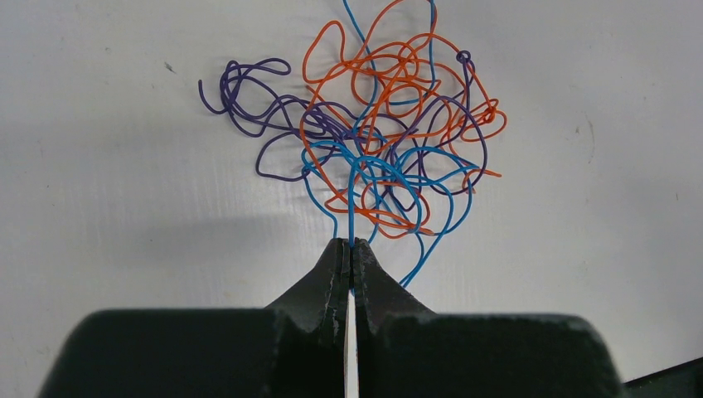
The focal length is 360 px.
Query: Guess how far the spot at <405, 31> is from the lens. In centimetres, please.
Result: 24.0
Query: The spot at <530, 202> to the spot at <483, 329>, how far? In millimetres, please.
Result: 279
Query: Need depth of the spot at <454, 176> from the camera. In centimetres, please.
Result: 25.8
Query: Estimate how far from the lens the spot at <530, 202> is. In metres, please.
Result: 0.282
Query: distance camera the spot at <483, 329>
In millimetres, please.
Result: 33
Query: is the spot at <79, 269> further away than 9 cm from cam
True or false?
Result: True.
